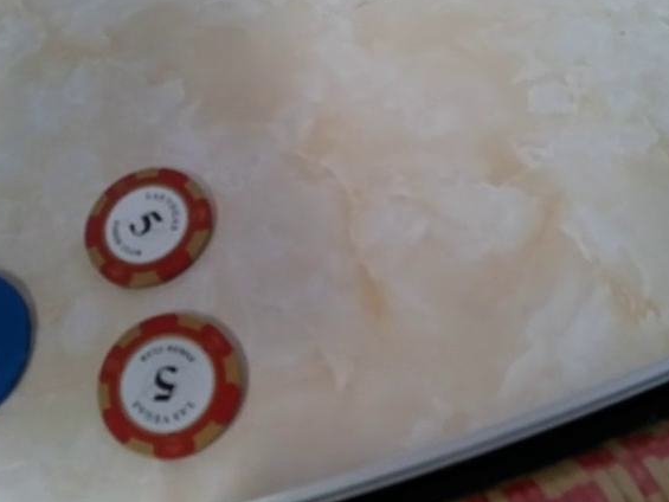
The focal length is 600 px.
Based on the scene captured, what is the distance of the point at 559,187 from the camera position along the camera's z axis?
17.6 centimetres

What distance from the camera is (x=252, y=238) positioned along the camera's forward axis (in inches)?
6.92

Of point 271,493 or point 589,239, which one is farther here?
point 589,239

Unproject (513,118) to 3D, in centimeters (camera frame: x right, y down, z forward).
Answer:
(5.7, -4.2, 18.7)

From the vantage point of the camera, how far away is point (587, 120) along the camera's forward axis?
18.6 centimetres

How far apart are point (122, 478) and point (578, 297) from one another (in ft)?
0.43

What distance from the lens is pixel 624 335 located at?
0.15 m

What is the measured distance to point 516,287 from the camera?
0.16m

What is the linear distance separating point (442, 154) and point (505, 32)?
0.193ft

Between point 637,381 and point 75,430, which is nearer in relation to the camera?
point 637,381

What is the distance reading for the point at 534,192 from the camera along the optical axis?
17.5 cm

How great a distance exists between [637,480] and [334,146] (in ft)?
0.42

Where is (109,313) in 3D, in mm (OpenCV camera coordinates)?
(-65, 18, 169)

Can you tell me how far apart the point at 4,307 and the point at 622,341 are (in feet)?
0.59

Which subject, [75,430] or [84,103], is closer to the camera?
[75,430]

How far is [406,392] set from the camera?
0.15m

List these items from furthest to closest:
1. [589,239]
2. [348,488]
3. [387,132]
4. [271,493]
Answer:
[387,132], [589,239], [271,493], [348,488]

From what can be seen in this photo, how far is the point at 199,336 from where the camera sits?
16.2 centimetres

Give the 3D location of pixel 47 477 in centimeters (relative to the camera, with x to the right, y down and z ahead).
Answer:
(-7.8, 6.1, 14.9)

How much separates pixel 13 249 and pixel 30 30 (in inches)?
4.06

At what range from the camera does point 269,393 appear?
156 mm

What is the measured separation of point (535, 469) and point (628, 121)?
12.5 centimetres

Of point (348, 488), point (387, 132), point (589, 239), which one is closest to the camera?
point (348, 488)
